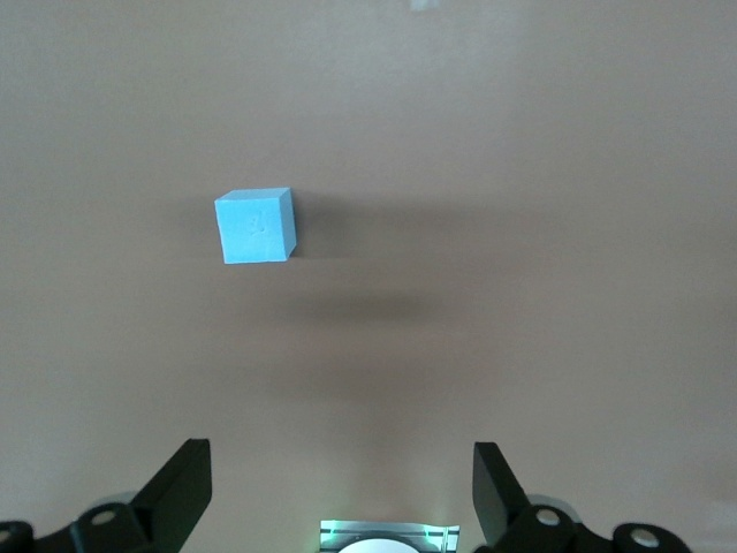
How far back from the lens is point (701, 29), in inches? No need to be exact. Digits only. 15
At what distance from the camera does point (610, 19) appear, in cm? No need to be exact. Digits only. 38
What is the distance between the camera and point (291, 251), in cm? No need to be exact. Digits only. 47
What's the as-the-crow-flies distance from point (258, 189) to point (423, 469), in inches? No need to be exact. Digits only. 16
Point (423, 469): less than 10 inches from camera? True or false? false
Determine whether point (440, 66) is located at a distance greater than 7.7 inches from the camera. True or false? true
